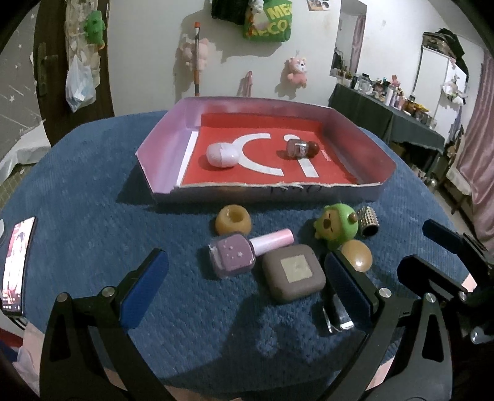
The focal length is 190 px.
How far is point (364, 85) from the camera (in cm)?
104.7
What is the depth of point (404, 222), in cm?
20.2
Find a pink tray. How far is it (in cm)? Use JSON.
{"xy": [161, 145], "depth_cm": 20.9}
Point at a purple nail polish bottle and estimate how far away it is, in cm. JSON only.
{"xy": [234, 254], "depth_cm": 14.1}
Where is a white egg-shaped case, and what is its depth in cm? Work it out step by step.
Pixel: (223, 155)
Endpoints: (206, 155), (240, 155)
Span in the image = 240 − 206 = 34 px
Actual span ≈ 4.4 cm
Depth = focal length × actual span / span in the image = 190 × 4.4 / 34 = 24.6 cm
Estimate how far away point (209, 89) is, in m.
1.126
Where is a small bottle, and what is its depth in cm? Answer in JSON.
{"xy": [298, 148], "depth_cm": 27.3}
